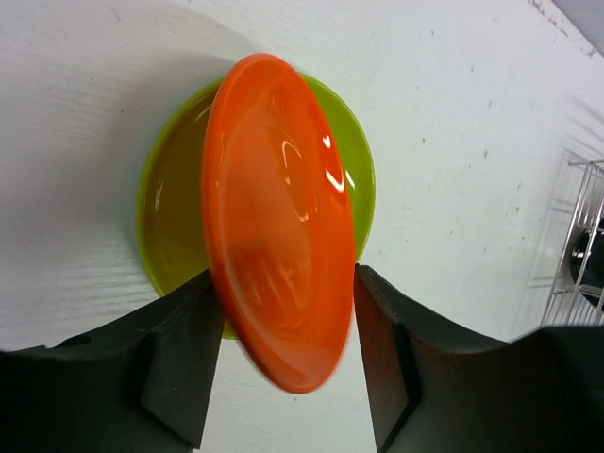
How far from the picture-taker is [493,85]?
32.6 centimetres

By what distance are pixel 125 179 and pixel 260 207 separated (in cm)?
6.7

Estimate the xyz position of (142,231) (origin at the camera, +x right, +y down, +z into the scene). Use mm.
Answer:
(-75, 0, 171)

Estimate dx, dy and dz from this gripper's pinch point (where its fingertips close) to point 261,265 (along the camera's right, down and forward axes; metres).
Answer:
(-0.011, -0.003, 0.000)

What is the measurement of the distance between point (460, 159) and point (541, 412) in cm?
31.5

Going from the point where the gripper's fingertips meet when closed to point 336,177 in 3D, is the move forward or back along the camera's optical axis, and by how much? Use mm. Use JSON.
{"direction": "forward", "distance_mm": 40}

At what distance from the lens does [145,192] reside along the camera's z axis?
17.0 cm

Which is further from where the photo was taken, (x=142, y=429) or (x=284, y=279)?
(x=284, y=279)

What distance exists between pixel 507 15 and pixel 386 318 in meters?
0.340

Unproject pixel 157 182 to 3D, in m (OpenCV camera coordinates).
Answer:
(-0.069, -0.023, 0.171)

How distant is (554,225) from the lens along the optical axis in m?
0.486

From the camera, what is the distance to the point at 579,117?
1.488 feet

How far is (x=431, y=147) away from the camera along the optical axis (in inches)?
11.61

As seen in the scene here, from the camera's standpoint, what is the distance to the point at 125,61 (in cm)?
15.6

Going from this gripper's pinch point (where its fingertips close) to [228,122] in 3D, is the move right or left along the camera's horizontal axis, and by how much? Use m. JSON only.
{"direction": "left", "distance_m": 0.023}

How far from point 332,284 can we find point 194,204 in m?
0.078

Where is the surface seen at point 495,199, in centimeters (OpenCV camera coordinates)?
(19.7, -3.3, 37.7)

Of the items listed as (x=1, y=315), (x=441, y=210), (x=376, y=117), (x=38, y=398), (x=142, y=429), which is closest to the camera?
(x=38, y=398)

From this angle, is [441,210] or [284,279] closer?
[284,279]

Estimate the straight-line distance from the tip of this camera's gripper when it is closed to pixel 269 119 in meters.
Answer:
0.068

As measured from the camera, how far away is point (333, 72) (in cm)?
22.1

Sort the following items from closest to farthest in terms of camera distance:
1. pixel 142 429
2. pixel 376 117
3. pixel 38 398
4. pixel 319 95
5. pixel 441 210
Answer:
1. pixel 38 398
2. pixel 142 429
3. pixel 319 95
4. pixel 376 117
5. pixel 441 210

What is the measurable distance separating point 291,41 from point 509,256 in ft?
1.183

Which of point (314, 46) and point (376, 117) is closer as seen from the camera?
point (314, 46)

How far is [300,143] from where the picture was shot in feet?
0.574

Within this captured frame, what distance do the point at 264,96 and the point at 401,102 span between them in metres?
0.138

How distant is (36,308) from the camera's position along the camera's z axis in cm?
15.9
